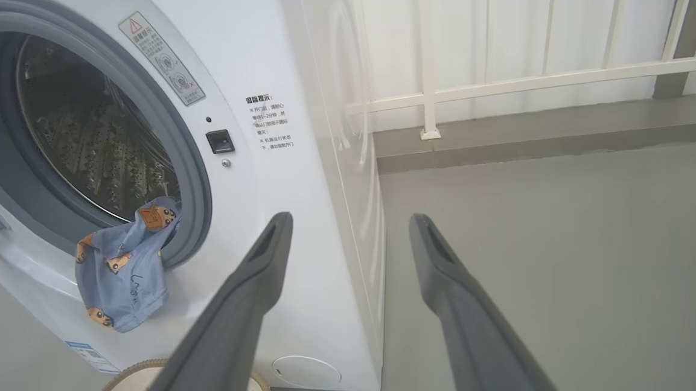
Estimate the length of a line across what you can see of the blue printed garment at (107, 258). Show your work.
Actual span ≈ 11.5 cm
Edges: (76, 254), (162, 267)
Apparent span = √((162 - 76)² + (267 - 254)²) = 87 px
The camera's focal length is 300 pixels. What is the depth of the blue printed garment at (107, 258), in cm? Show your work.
Distance from the camera = focal length · actual span / apparent span = 300 · 11.5 / 87 = 39.7 cm
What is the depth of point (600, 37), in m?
0.92
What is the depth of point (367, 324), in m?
0.40
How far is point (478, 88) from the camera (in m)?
1.04
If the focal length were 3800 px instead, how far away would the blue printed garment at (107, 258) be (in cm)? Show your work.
Distance from the camera = focal length · actual span / apparent span = 3800 · 11.5 / 87 = 502.3 cm
